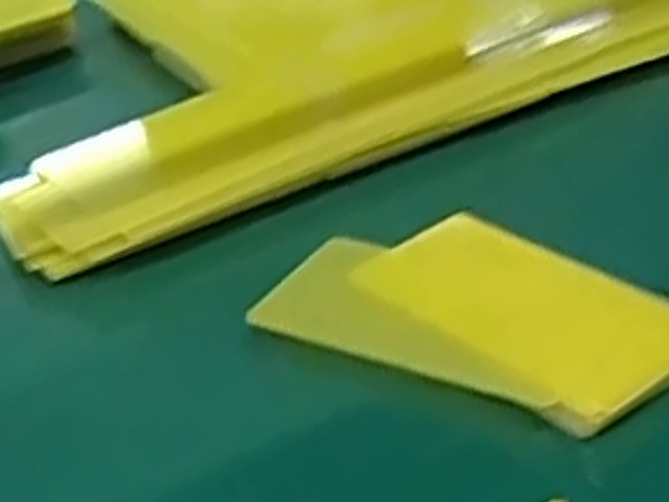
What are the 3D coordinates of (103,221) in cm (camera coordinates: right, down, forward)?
(-10.7, -1.3, 62.1)

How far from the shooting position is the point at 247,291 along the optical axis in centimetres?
57.1

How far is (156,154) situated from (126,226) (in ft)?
0.20

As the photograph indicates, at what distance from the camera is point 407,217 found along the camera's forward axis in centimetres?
63.5

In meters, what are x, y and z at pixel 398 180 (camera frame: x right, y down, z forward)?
(0.030, -0.033, 0.644)

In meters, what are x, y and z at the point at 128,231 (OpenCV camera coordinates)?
(-0.094, -0.009, 0.610)

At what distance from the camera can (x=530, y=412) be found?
0.49 meters

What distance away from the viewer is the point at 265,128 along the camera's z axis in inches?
26.67

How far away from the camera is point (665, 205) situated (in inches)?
25.34

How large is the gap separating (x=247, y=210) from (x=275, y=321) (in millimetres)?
107

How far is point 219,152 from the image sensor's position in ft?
2.18

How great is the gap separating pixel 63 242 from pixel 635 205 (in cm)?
26.8

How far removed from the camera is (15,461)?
1.638ft

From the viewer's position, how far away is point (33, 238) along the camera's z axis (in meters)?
0.61

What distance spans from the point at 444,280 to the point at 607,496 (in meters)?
0.13

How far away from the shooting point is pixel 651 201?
645 millimetres

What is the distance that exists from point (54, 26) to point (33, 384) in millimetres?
332
